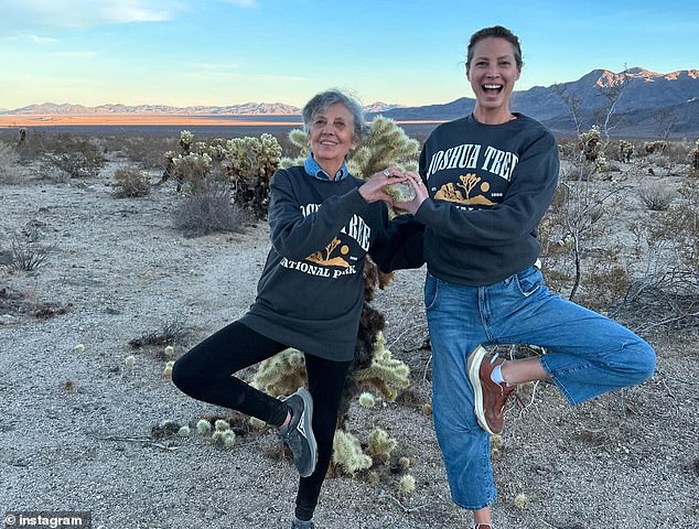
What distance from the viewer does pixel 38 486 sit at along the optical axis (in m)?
3.08

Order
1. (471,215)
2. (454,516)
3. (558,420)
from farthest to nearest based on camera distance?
(558,420) → (454,516) → (471,215)

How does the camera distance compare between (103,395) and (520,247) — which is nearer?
(520,247)

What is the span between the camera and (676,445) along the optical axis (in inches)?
145

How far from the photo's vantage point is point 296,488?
3.20 metres

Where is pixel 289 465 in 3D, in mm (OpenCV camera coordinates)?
(-343, 1147, 3400)

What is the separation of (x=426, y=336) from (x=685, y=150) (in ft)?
77.8

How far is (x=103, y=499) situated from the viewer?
299cm

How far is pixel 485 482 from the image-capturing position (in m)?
2.57

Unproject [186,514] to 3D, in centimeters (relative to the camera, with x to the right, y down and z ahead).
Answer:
(-80, 122, 292)

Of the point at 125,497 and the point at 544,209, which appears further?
the point at 125,497

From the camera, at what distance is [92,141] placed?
113 ft

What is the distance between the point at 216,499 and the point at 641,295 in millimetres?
4448

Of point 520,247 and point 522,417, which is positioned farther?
point 522,417

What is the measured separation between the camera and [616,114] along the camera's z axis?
15.9 feet

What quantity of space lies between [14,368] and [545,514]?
12.9 feet

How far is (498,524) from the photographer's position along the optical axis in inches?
117

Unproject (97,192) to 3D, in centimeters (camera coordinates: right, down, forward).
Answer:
(-601, -172, 1423)

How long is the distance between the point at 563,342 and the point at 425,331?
3.05m

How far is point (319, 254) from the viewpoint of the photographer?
8.29 feet

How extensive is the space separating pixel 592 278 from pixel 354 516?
3.50m

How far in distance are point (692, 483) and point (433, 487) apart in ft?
4.71

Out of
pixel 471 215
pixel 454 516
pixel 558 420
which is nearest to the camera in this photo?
pixel 471 215
